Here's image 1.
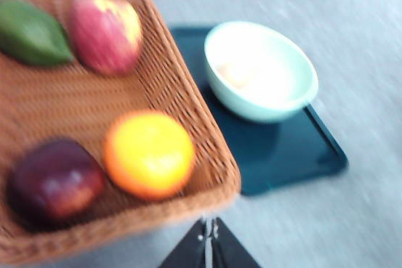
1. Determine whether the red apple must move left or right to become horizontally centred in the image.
right
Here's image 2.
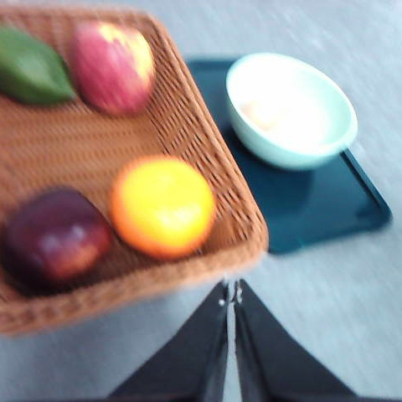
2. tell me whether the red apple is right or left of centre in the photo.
left
